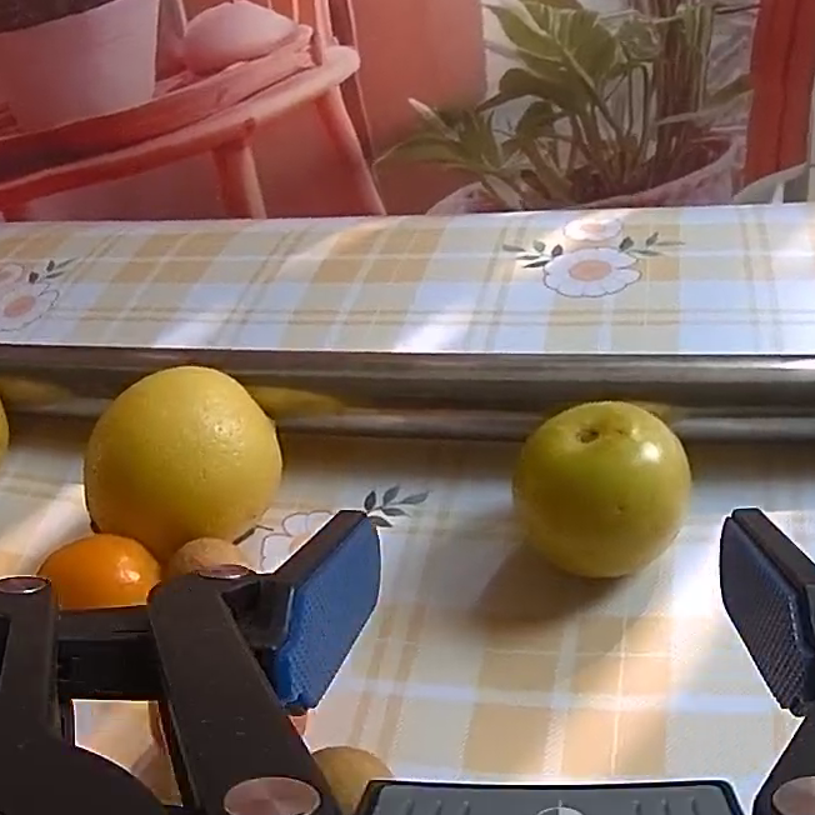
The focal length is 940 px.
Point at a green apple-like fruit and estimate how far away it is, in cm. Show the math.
Pixel: (601, 481)
Edges: (601, 401), (601, 578)
Size in pixels = 578 − 401 = 177 px
Real size ≈ 4.6 cm
Distance from the camera = focal length × real size / size in pixels = 940 × 4.6 / 177 = 24.4 cm
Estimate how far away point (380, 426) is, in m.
0.289
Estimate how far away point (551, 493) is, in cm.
23.7
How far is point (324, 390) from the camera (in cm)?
28.8
